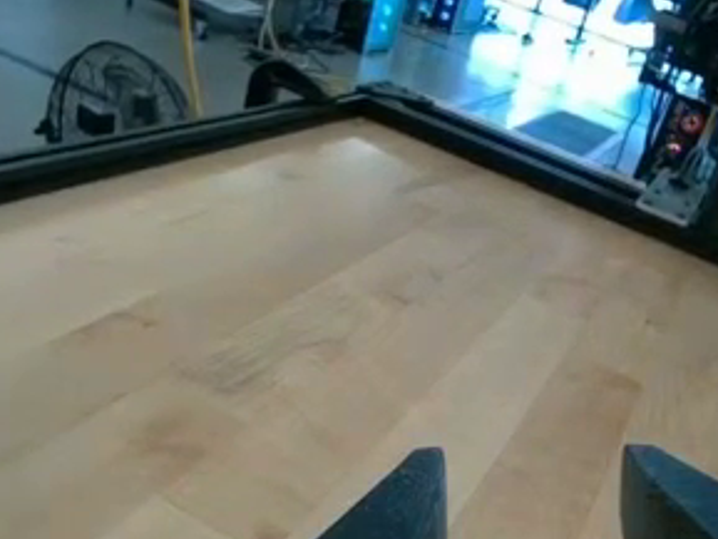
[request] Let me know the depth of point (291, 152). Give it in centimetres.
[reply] The depth is 64.4 cm.
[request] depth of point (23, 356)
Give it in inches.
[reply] Its depth is about 13.3 in.
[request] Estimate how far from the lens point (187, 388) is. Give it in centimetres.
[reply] Maybe 34.3 cm.
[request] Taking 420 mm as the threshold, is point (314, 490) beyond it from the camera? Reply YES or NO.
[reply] NO
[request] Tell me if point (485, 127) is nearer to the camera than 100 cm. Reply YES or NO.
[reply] YES
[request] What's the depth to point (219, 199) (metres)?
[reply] Somewhere near 0.527 m.
